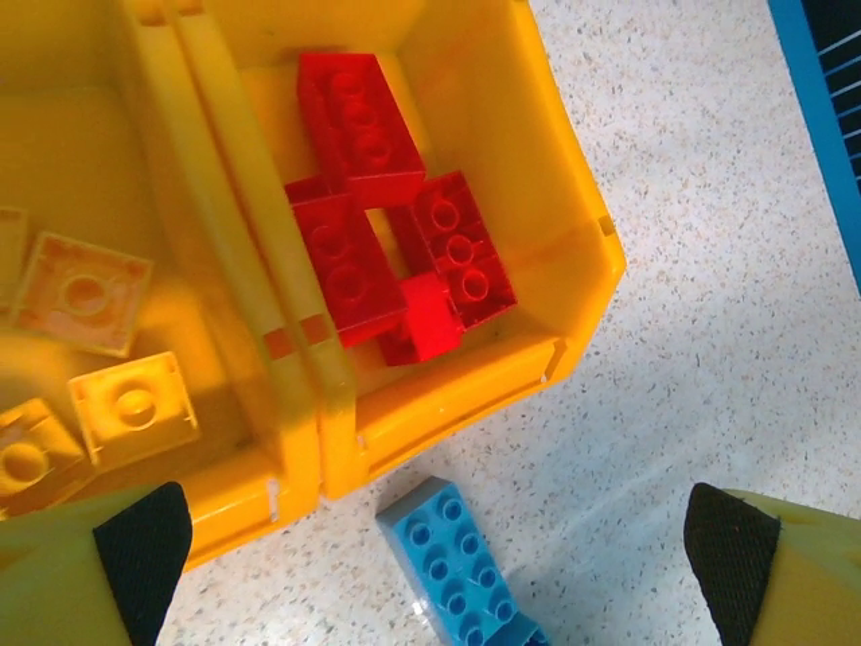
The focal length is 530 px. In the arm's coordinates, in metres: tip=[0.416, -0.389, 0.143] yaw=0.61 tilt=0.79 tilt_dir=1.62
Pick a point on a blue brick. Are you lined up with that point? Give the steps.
Blue brick: at (451, 559)
Where the gripper would land if it went straight down: (323, 473)
Offset right in the picture ≈ 0.063 m
Offset up in the picture ≈ -0.039 m
Picture right, in the arm's axes = (cos(yaw), sin(yaw)) = (cos(0.61), sin(0.61)) = (0.820, 0.573)
Picture up, in the arm's axes = (-sin(yaw), cos(yaw)) = (-0.573, 0.820)
Move = offset right × picture right + offset up × picture up = 0.063 × (0.820, 0.573) + (-0.039) × (-0.573, 0.820) = (0.074, 0.004) m
New position = tip + move = (0.416, -0.389) + (0.074, 0.004) = (0.490, -0.385) m
Length of the move = √(0.074² + 0.004²) = 0.074 m
Lined up (within 0.02 m)? 0.074 ≥ 0.02, so no
